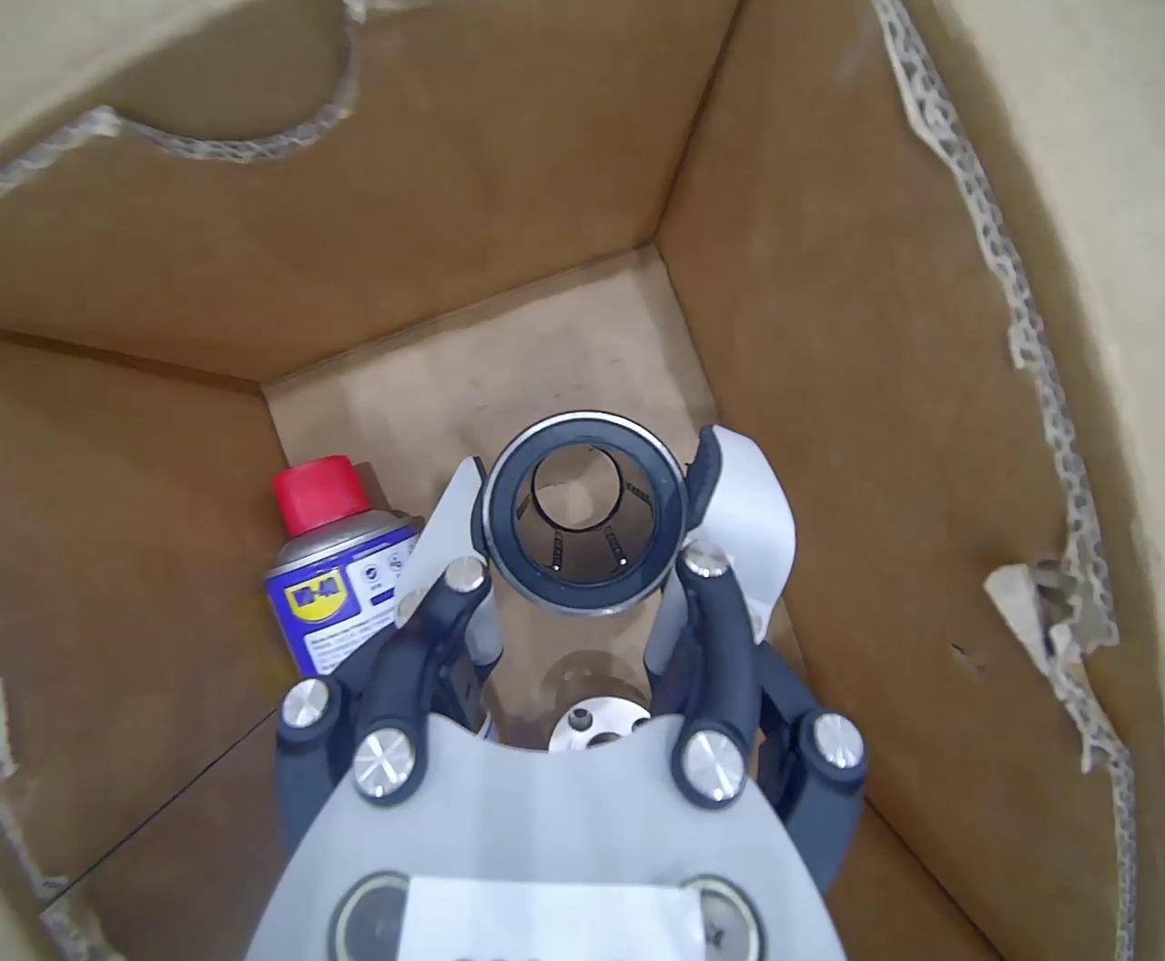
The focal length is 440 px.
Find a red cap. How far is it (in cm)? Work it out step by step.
Location: (321, 491)
Edges: (308, 463), (330, 521)
Apparent size = sqrt((330 - 308)^2 + (521 - 463)^2) = 62 px
Physical size ≈ 2.6 cm
Distance = focal length * physical size / apparent size = 440 * 2.6 / 62 = 18.5 cm
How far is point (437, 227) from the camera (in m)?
0.15
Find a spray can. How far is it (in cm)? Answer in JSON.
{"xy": [329, 581], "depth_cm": 16.1}
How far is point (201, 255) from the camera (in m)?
0.12
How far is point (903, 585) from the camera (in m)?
0.12
